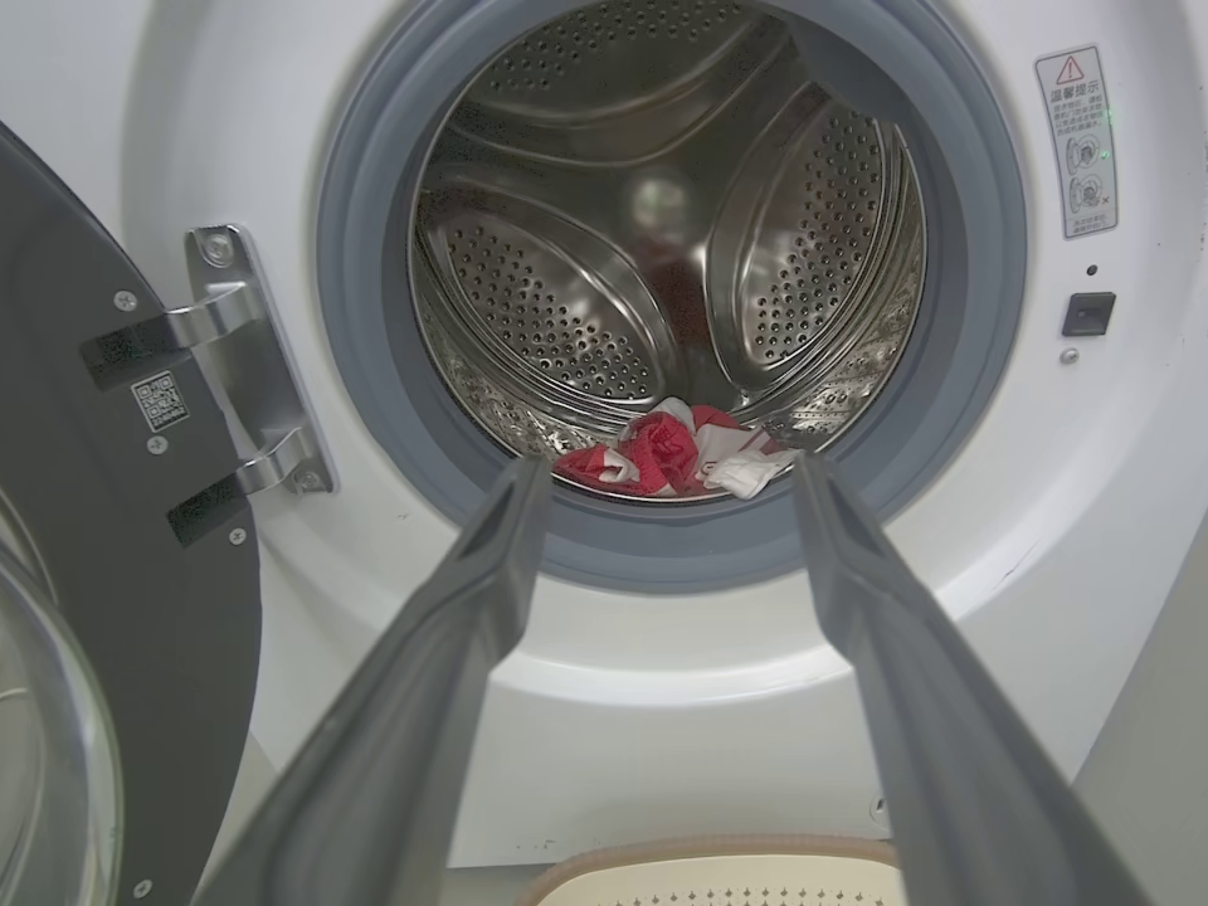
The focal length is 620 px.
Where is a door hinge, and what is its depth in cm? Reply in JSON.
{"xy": [225, 329], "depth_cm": 27.3}
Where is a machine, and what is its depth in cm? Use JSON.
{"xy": [354, 240], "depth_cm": 28.2}
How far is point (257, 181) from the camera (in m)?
0.268
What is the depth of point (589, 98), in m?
0.595
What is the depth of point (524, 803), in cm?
47.0
